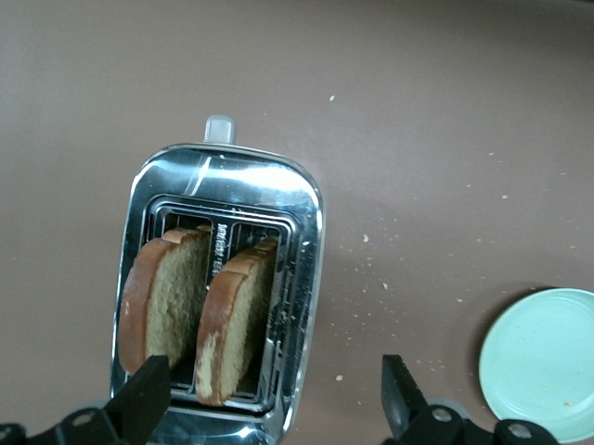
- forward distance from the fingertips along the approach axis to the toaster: 10.9cm
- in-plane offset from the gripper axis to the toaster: 2.3cm left and 7.6cm up
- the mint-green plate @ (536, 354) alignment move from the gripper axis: 31.6cm right and 12.9cm down
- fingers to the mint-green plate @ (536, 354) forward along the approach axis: 28.6cm
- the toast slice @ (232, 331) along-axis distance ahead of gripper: 7.8cm
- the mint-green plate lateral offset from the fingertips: 31.6cm right
